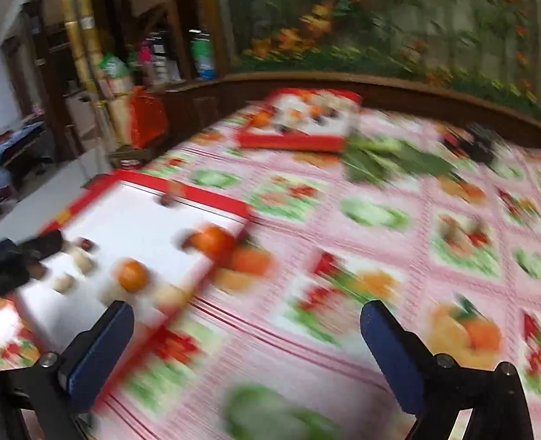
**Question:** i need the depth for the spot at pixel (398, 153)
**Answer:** 407 mm

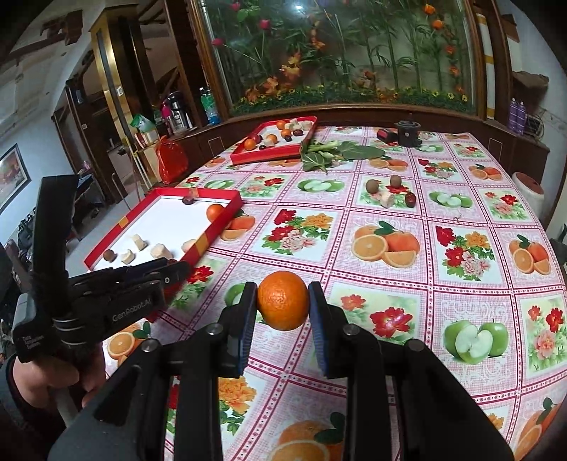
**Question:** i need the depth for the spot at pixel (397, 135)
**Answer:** 481 mm

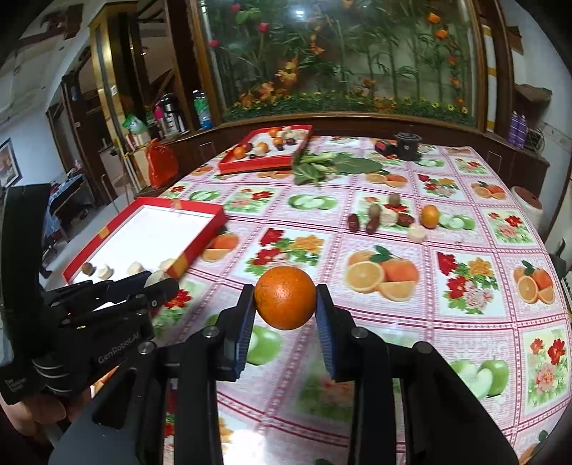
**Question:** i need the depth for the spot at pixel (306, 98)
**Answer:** 1186 mm

